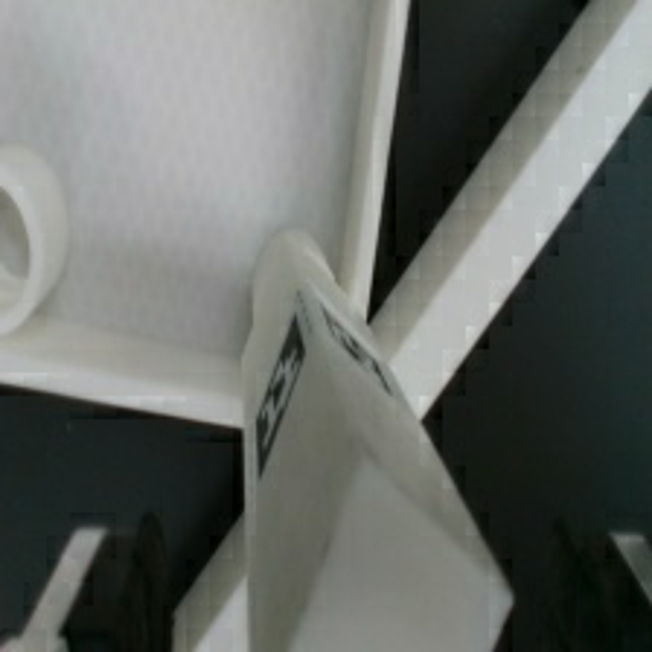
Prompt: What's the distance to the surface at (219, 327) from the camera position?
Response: 0.194m

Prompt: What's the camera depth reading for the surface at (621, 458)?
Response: 0.248m

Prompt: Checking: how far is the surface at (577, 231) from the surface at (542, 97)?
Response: 0.049m

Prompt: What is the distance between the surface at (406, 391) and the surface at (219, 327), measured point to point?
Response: 0.079m

